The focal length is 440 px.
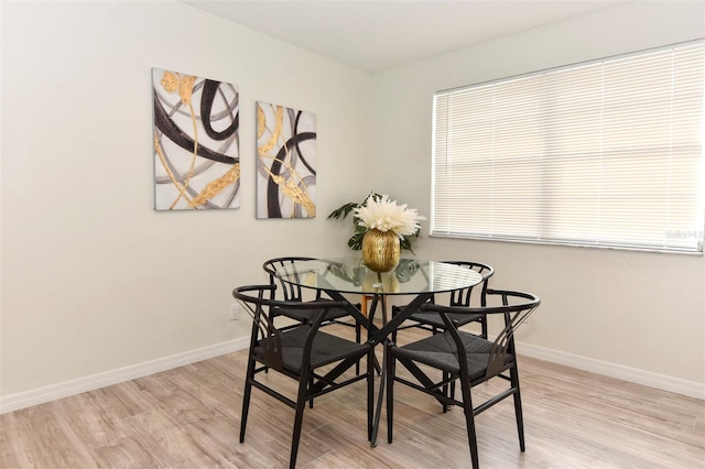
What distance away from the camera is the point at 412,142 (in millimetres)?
4285

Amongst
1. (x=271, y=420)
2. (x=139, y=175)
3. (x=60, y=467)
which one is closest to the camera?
(x=60, y=467)

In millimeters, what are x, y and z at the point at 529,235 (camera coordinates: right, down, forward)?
(1434, 4, 3537)

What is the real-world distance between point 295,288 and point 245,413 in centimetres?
161

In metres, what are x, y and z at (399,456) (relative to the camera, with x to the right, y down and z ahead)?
(0.22, 1.05, 2.06)

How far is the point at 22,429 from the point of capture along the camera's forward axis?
227 cm

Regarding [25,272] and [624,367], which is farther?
[624,367]

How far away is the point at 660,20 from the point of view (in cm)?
285

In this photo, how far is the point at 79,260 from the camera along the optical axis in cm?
269

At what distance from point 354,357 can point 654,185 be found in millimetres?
2373

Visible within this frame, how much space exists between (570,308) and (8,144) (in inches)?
150

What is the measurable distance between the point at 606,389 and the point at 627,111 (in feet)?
6.21

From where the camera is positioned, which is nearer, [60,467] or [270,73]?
[60,467]

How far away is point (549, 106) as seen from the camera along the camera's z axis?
11.1 ft

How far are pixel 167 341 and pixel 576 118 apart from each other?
3420 millimetres

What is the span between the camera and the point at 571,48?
3.23m

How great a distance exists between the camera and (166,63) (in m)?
3.01

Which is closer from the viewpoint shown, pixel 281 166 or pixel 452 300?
pixel 452 300

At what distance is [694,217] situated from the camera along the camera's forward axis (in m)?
2.79

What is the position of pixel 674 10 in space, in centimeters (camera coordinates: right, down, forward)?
(206, -143, 279)

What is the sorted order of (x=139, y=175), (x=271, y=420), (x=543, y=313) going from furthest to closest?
(x=543, y=313), (x=139, y=175), (x=271, y=420)

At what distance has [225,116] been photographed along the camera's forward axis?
3324 millimetres

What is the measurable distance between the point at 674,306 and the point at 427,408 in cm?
180
